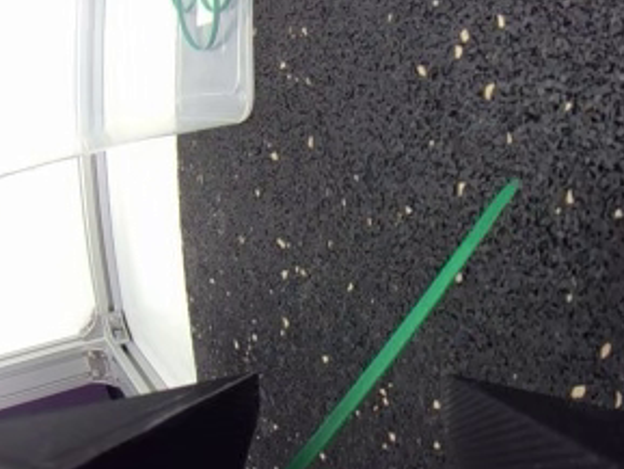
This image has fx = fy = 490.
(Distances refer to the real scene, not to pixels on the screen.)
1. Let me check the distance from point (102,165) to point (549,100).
distance from point (102,165) to point (549,100) is roughly 67.8 centimeters
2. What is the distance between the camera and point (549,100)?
Along the camera's viewing axis, point (549,100) is 14.0 centimeters out.
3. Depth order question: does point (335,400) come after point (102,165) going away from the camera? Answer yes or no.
No
